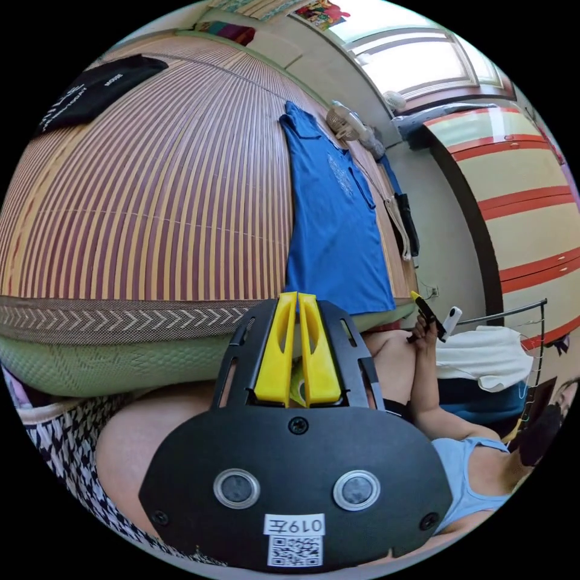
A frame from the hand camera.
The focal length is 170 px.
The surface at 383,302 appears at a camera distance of 77.4 centimetres.
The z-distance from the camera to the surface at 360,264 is 65.9 centimetres.
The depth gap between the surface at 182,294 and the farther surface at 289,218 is 17.5 centimetres.
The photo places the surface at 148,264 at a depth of 17.6 centimetres.
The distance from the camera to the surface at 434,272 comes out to 194.5 centimetres.
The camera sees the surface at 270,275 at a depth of 33.1 centimetres.
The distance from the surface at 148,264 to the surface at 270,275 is 21.5 centimetres.
